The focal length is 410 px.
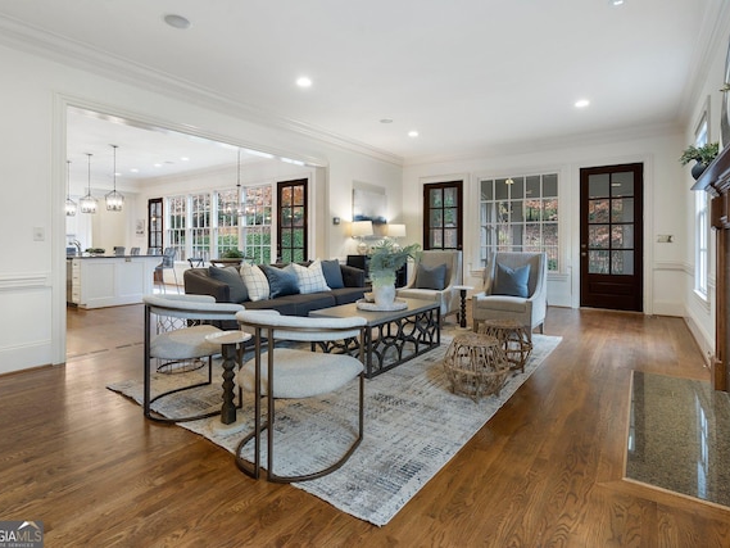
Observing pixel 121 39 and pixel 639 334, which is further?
pixel 639 334

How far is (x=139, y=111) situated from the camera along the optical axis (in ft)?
13.5

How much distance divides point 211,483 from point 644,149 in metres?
6.95

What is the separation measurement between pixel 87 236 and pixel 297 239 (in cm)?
669

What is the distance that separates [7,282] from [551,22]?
475 cm

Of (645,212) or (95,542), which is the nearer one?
(95,542)

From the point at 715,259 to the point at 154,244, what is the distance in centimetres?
1113

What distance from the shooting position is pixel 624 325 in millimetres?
5243

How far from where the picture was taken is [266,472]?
186 cm

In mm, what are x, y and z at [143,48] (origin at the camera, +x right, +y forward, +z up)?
(-1950, 3659, 1987)

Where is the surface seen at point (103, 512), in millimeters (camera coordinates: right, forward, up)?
(-1000, 1594, -912)

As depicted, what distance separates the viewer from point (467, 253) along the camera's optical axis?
24.9 feet

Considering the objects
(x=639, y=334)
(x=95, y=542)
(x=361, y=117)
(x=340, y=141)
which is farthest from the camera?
(x=340, y=141)

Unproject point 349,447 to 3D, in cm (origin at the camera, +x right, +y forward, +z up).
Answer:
(-8, 206, -87)

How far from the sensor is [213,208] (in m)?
9.40

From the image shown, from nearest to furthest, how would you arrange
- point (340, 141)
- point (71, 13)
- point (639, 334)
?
point (71, 13), point (639, 334), point (340, 141)

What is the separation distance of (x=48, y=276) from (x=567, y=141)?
700 cm

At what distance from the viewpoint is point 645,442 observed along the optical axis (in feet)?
7.00

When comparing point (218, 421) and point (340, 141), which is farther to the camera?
point (340, 141)

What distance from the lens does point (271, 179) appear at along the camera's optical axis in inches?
318

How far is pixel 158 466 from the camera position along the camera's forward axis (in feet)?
6.32

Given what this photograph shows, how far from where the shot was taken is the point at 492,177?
7.33 meters

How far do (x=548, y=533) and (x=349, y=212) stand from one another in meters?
5.98
